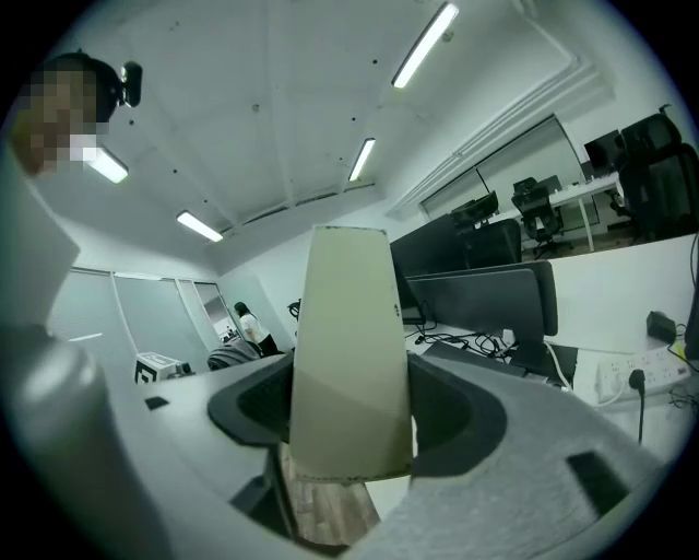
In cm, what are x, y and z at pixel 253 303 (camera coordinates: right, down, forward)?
(-238.9, 71.2, 361.0)

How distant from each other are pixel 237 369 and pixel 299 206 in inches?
193.63

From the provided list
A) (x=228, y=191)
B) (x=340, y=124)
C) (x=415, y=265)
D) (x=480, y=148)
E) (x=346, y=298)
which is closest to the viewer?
(x=346, y=298)

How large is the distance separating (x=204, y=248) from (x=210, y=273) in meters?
0.74

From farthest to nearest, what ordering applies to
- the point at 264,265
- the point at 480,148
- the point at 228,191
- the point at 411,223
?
the point at 411,223 → the point at 264,265 → the point at 228,191 → the point at 480,148

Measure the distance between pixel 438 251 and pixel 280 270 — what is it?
3862 millimetres

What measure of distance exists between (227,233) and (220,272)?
1.02 meters

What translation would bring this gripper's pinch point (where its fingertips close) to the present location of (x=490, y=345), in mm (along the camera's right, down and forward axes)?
(477, 187, 325)

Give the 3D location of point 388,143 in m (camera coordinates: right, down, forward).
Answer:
(0.856, -3.098, 3.252)

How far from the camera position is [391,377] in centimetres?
7.7

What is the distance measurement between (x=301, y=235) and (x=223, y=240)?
2.13m

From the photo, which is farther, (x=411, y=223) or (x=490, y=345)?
(x=411, y=223)

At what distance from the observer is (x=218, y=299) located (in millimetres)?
3182

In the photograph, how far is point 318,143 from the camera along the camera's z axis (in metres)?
2.63

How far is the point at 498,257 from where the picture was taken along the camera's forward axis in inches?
40.55

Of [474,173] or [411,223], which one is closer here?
[474,173]

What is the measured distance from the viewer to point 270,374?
2.37 inches

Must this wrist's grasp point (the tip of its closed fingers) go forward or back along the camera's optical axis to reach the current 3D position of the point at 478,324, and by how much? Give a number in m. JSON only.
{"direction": "forward", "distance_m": 0.396}

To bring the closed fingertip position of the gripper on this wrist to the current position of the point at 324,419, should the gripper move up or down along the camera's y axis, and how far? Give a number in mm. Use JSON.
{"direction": "down", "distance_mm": 17}

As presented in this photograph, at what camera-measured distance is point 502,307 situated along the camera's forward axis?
38.4 cm

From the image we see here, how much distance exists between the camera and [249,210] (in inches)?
146.70

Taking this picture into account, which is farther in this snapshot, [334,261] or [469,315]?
[469,315]

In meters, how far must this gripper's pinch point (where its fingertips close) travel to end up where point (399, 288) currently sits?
0.60

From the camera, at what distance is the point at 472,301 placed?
0.49 meters

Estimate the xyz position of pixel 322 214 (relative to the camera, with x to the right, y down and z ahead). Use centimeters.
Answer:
(-83.4, -168.0, 445.4)

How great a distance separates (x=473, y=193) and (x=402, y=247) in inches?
124.09

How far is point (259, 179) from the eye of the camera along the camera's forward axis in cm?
290.4
